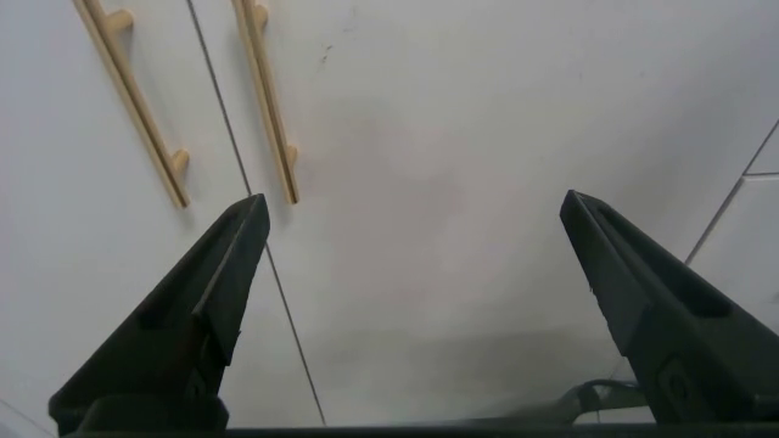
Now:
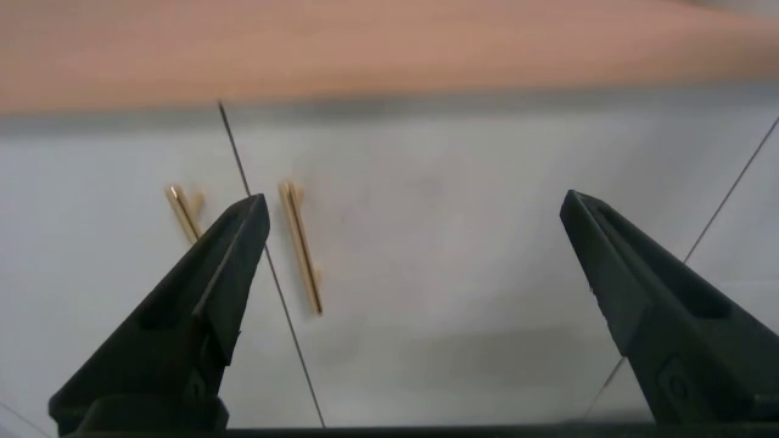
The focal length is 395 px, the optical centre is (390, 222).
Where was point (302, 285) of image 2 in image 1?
[262, 143]
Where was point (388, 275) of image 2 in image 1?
[381, 128]
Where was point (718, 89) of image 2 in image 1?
out of view
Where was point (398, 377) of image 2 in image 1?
[396, 312]
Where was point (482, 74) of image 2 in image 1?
out of view
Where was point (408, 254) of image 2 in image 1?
[408, 88]
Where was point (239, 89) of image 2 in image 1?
out of view
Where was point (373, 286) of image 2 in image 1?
[359, 148]
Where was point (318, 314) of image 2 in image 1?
[286, 194]
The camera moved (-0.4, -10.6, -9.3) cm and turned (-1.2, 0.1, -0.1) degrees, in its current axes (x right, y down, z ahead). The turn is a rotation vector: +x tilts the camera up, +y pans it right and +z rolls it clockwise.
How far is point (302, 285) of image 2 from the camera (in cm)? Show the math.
Match in image 1: (262, 143)
Lens distortion: small
With the camera's turn undone = (262, 143) rotated by (1.2, -0.1, 0.1) degrees = (261, 134)
Disparity in y = 134 - 285 = -151 px
Pixels from centre = 134 - 222 = -88 px
Depth = (focal length * move down - pixels from centre * move ahead) / disparity = (395 * (-10.6) - (-88) * (-9.3)) / (-151) = (-4187 - 818.4) / (-151) = -5005.4 / (-151) = 33.1 cm
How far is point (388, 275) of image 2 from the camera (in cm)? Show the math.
Match in image 1: (381, 128)
Lens distortion: small
With the camera's turn undone = (381, 128) rotated by (1.2, -0.1, 0.1) degrees = (380, 119)
Disparity in y = 119 - 275 = -156 px
Pixels from centre = 119 - 222 = -103 px
Depth = (focal length * move down - pixels from centre * move ahead) / disparity = (395 * (-10.6) - (-103) * (-9.3)) / (-156) = (-4187 - 957.9) / (-156) = -5144.9 / (-156) = 33.0 cm
